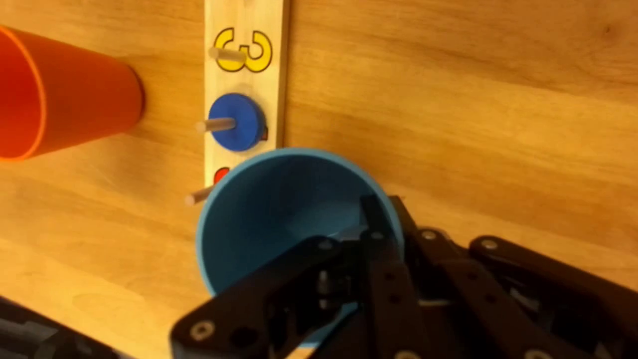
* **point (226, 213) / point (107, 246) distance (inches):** 8.6
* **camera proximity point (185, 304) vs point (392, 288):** point (392, 288)
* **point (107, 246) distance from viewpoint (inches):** 12.8
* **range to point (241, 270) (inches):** 7.0
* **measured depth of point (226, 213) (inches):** 6.7
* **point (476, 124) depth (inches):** 8.2
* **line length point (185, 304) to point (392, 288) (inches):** 10.5
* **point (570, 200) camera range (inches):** 7.9
